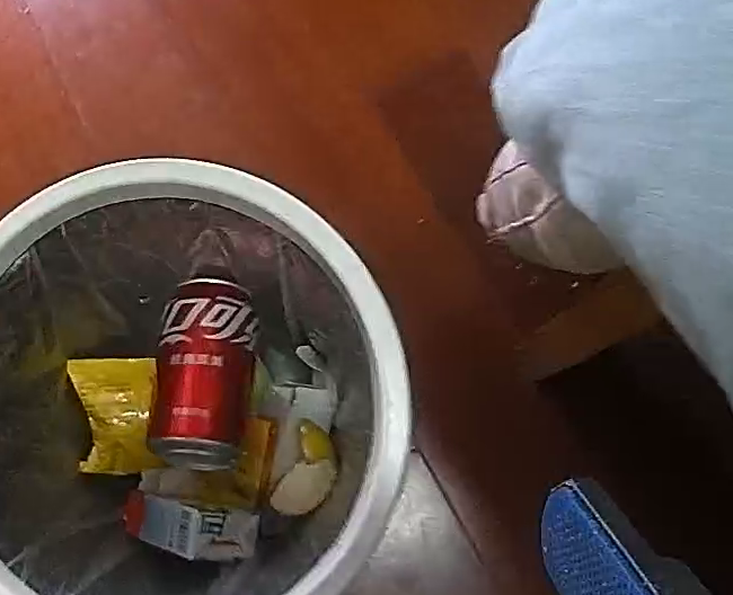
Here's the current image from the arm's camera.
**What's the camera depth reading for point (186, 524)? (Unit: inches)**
About 15.0 in

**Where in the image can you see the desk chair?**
Not visible

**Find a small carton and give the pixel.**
(196, 524)

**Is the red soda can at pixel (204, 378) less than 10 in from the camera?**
No

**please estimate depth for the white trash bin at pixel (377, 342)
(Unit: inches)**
About 11.7 in

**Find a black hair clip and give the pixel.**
No black hair clip in view

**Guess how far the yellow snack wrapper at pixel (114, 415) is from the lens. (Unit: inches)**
About 16.6 in

